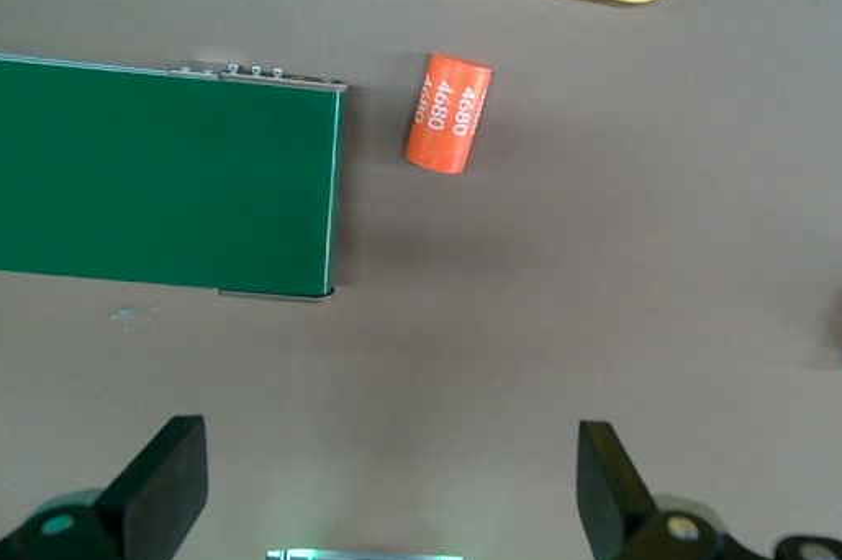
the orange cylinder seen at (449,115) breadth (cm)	4.6
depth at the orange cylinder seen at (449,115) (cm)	45.9
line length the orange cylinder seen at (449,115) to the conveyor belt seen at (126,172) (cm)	22.5
